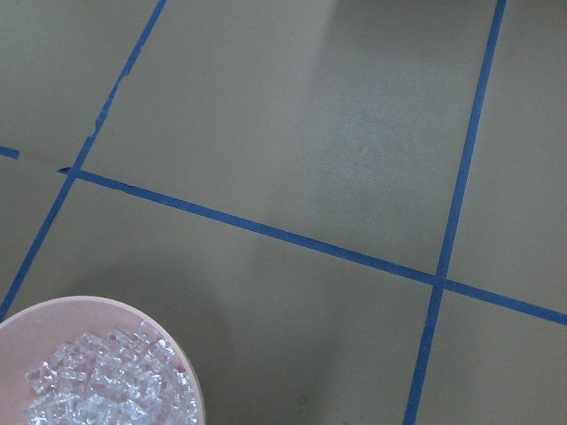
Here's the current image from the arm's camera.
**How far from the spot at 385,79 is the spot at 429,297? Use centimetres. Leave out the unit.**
24.6

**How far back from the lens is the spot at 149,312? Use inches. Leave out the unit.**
15.8

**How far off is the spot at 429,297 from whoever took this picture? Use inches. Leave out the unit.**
15.4

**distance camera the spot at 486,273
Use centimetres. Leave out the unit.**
39.6

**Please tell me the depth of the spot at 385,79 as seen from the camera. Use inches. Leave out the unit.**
18.3

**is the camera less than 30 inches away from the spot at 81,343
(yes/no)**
Yes.

